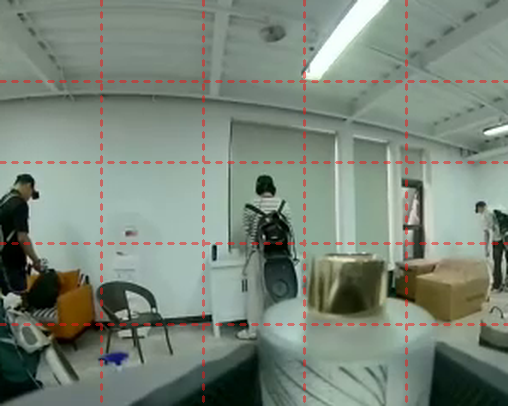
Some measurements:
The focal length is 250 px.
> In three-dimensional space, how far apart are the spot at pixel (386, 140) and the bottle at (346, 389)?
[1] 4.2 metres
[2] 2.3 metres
1
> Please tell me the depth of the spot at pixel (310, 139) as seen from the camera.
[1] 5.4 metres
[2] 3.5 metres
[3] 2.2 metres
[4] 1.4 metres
2
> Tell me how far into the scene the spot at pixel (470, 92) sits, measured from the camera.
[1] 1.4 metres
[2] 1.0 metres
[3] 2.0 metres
3
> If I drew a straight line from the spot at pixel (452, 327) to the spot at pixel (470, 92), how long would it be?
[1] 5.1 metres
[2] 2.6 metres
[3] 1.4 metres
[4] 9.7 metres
2
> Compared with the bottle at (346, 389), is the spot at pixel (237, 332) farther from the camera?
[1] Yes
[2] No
1
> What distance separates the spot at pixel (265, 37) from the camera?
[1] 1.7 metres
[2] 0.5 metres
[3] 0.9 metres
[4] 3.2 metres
1
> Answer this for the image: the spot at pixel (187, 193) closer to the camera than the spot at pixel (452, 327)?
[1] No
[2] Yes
1
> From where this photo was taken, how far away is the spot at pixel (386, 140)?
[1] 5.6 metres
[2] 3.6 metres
2
